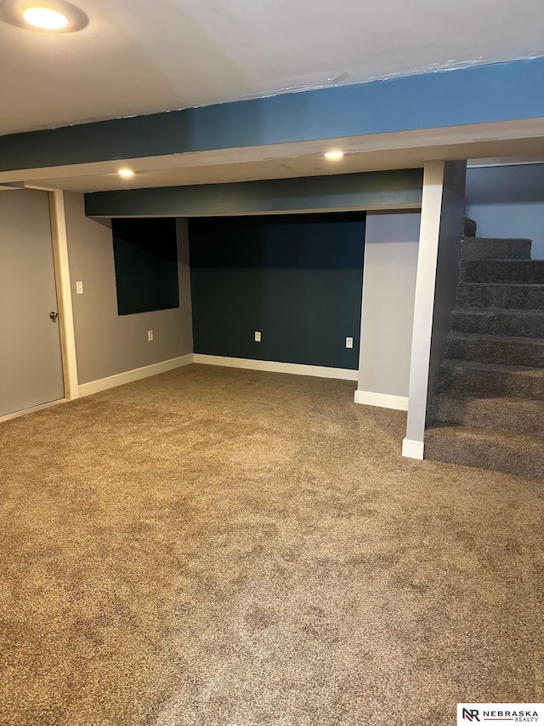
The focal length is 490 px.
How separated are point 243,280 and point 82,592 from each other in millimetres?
4376

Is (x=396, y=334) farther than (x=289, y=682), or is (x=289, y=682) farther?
(x=396, y=334)

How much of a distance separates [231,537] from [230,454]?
3.46ft

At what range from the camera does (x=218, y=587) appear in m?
2.14

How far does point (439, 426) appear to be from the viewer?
11.7ft

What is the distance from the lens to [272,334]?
5.91m

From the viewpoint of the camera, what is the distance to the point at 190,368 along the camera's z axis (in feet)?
20.2

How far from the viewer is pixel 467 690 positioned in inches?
64.4

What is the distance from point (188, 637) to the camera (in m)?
1.86

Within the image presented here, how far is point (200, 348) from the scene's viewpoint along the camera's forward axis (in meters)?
6.43

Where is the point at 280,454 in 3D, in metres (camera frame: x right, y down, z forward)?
(0.06, 0.66, 3.55)

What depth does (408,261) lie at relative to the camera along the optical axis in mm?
4320

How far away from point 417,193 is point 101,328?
11.0 ft

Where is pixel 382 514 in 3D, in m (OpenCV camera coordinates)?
(0.62, 0.85, 2.74)

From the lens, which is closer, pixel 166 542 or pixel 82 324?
pixel 166 542

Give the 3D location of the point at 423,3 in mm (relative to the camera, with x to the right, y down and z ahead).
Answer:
(390, -921, 1256)

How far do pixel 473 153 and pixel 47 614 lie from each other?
300 cm

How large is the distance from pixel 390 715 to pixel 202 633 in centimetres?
73

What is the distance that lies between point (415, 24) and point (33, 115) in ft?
5.81

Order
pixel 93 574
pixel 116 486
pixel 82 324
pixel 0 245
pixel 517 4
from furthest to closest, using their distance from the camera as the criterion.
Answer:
1. pixel 82 324
2. pixel 0 245
3. pixel 116 486
4. pixel 93 574
5. pixel 517 4

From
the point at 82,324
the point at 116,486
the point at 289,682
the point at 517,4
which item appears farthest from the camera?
the point at 82,324

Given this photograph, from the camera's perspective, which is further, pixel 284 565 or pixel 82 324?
pixel 82 324

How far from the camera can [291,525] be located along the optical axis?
263 centimetres
